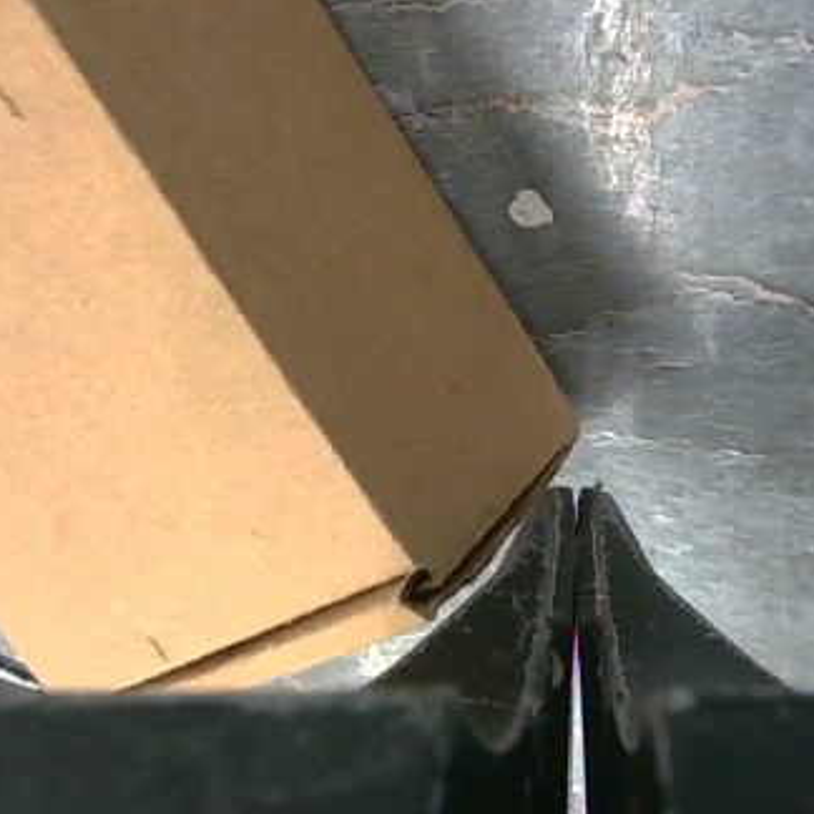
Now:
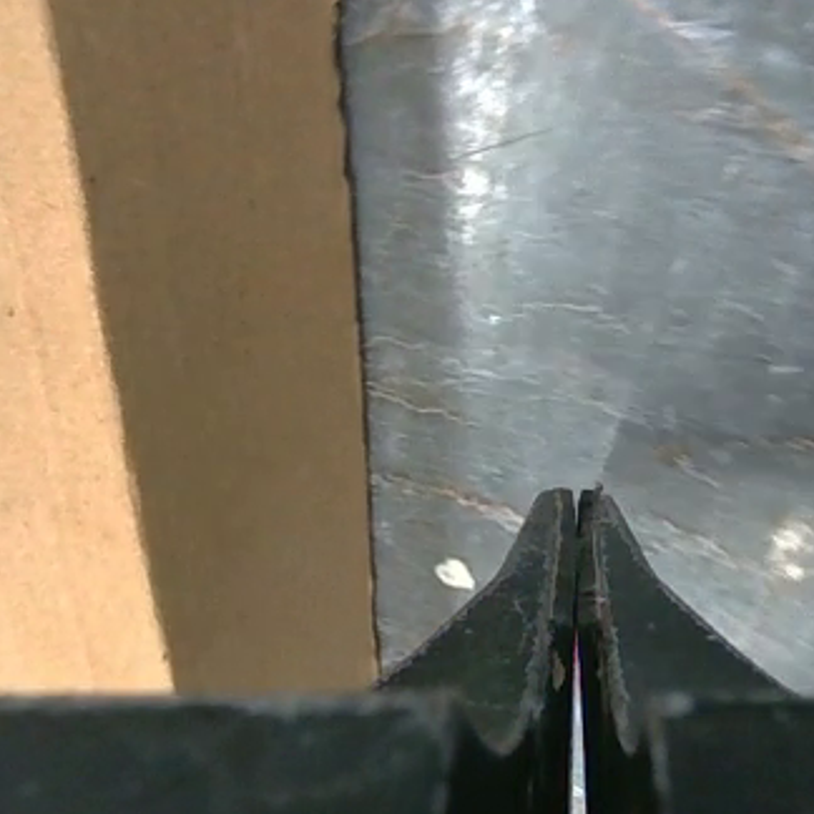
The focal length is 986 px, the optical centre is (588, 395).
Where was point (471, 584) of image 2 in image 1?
[550, 216]
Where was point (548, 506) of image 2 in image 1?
on the gripper
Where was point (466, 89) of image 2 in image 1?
out of view
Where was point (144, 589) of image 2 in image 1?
[112, 131]
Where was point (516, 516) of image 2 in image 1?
[573, 102]
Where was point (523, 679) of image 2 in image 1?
on the gripper
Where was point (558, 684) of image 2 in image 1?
on the gripper
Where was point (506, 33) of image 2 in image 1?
out of view
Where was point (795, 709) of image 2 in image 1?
on the gripper
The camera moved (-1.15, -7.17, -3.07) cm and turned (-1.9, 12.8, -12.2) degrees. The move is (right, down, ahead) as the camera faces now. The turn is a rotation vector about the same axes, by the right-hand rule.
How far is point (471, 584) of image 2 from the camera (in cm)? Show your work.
Match in image 1: (550, 216)
Lens distortion: small
Without the rotation = (550, 216) rotated by (1.9, -12.8, 12.2) degrees = (369, 148)
Shift in y = 148 − 584 = -436 px
Pixels from centre = 148 − 395 = -247 px
Depth = (focal length × move down − pixels from centre × move ahead) ÷ shift = (986 × (-7.17) − (-247) × (-3.07)) ÷ (-436) = (-7069.62 − 758.29) ÷ (-436) = -7827.91 ÷ (-436) = 18.0 cm
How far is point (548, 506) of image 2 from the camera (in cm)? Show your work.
Match in image 1: it moves with the camera, so can't triangulate
Depth by eye ≈ 13.8 cm
